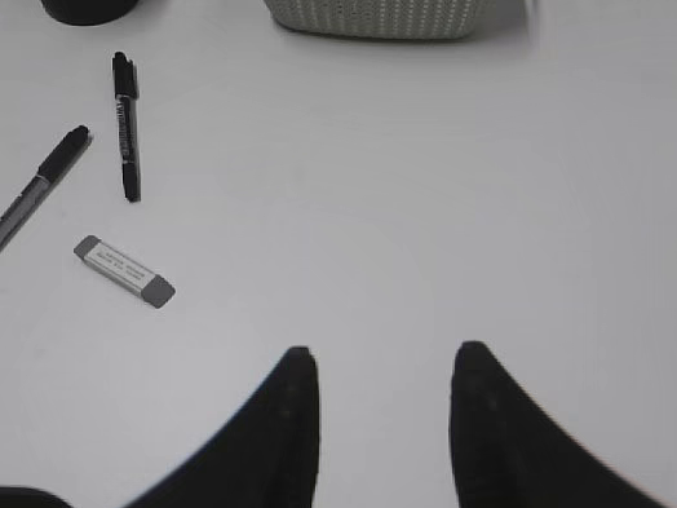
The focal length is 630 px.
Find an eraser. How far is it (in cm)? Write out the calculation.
Location: (125, 269)
Edges: (80, 243), (169, 299)
Size in the image = sqrt((169 - 80)**2 + (299 - 243)**2) = 105 px
Real size ~ 6.2 cm
Depth = focal length * real size / size in the image = 630 * 6.2 / 105 = 37.2 cm
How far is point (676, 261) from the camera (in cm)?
38.9
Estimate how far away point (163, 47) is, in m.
0.47
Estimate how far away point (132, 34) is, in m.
0.48
